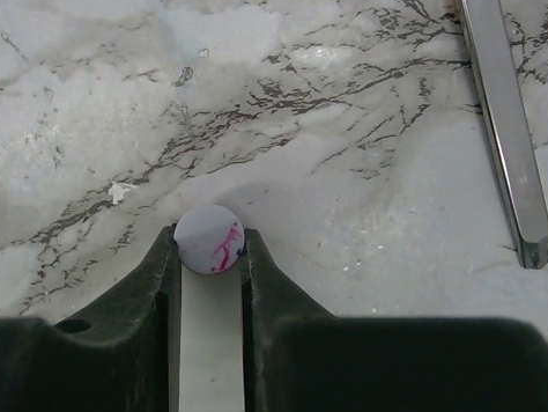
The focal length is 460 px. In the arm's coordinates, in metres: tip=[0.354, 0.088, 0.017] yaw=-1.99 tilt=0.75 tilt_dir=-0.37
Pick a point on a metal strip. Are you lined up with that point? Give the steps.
Metal strip: at (498, 74)
Where the gripper would land if lowered vertically: (218, 240)
Gap right in the picture ≈ 0.087 m
Gap up in the picture ≈ 0.052 m
Picture right, in the arm's axes = (cos(yaw), sin(yaw)) = (cos(-1.99), sin(-1.99)) = (-0.407, -0.913)
Picture up, in the arm's axes = (-sin(yaw), cos(yaw)) = (0.913, -0.407)
Move = gap right × picture right + gap up × picture up = 0.087 × (-0.407, -0.913) + 0.052 × (0.913, -0.407) = (0.012, -0.101) m
New position = tip + move = (0.354, 0.088) + (0.012, -0.101) = (0.366, -0.013) m
Distance to move = √(0.012² + (-0.101)²) = 0.102 m
Lined up (within 0.02 m)? 0.102 ≥ 0.02, so no
